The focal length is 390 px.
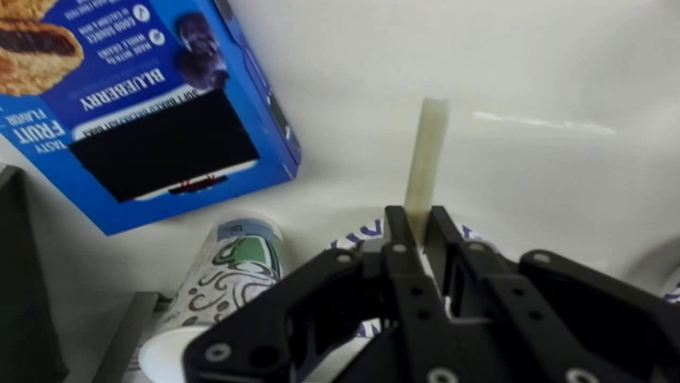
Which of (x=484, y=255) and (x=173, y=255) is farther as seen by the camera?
(x=173, y=255)

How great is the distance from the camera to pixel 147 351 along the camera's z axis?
22.9 cm

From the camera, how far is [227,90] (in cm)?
20.5

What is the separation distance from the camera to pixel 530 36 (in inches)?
9.09

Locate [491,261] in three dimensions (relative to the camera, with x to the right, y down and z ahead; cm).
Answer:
(4.6, 2.1, 12.1)

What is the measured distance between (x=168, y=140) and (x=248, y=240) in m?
0.10

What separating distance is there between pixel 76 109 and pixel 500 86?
24.9 centimetres

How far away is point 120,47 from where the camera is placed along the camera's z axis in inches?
7.47

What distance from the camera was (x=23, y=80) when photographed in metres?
0.20

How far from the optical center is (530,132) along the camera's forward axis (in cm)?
27.2

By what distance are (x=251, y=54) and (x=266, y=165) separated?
2.56 inches

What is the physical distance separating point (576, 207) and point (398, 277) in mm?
274

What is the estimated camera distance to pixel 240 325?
9.2cm

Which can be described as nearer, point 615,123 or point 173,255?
point 615,123

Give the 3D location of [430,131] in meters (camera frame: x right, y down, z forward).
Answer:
(0.036, -0.025, 0.159)

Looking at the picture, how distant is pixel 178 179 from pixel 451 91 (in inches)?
7.15

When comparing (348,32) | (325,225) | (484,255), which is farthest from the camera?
(325,225)

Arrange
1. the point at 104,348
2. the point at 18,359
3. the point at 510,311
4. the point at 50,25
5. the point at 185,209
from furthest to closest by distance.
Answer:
the point at 104,348, the point at 18,359, the point at 185,209, the point at 50,25, the point at 510,311

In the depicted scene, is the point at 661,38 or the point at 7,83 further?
the point at 661,38

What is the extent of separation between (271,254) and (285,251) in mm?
55

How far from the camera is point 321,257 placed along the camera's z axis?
0.12m

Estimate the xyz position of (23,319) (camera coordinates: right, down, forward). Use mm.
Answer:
(-293, 116, 358)

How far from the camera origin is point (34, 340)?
15.34 inches
